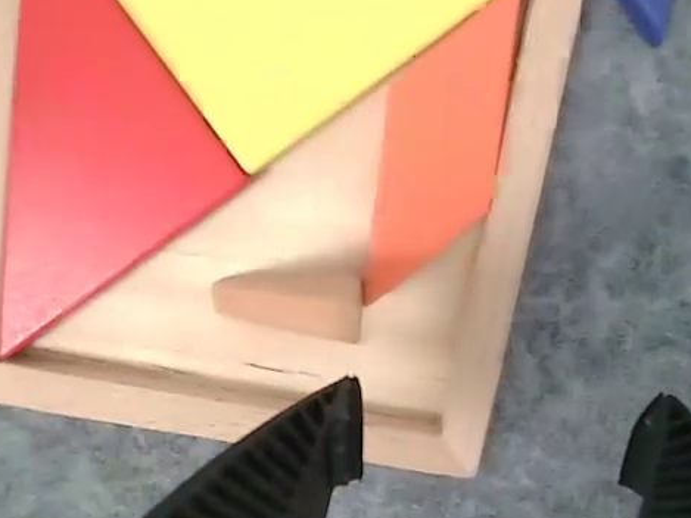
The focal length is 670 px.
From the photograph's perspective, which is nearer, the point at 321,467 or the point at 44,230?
the point at 321,467

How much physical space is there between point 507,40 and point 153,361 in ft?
0.356

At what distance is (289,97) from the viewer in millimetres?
146

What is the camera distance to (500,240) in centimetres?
15.0

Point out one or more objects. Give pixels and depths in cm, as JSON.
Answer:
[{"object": "square wooden tray", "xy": [503, 309], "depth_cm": 15.2}, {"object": "small bare wooden triangle", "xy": [290, 300], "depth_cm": 15.4}]

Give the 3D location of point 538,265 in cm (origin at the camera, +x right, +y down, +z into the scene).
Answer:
(4.6, 0.2, 15.7)

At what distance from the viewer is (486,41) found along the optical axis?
5.66 inches

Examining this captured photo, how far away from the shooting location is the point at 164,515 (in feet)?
0.291

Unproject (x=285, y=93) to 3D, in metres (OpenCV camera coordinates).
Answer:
(-0.013, -0.035, 0.146)

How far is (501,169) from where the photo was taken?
148 millimetres

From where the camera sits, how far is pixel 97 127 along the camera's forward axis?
14.8cm

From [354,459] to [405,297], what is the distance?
0.169 feet

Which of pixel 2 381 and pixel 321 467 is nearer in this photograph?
pixel 321 467

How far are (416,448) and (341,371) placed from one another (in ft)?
0.084

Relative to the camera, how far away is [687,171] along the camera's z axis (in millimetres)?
154

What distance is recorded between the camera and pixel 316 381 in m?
0.161

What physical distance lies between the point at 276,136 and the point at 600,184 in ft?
0.247
